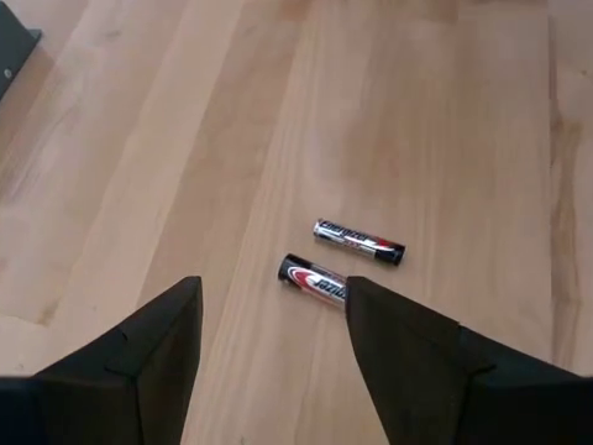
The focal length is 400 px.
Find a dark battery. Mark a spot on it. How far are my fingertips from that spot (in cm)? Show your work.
Where the fingertips would meet: at (281, 296), depth ≈ 11.0 cm
Dark battery: at (377, 247), depth ≈ 19.0 cm
Forward = object depth − fingertip depth = 19.0 − 11.0 = 8.0 cm
Right of the fingertips ≈ 5.3 cm
Down from the fingertips ≈ -0.9 cm
Distance = √(forward² + right² + down²) = √(8.0² + 5.3² + (-0.9)²) = 9.6 cm
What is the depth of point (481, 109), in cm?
21.3
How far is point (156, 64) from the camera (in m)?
0.286
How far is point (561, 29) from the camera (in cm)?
22.3
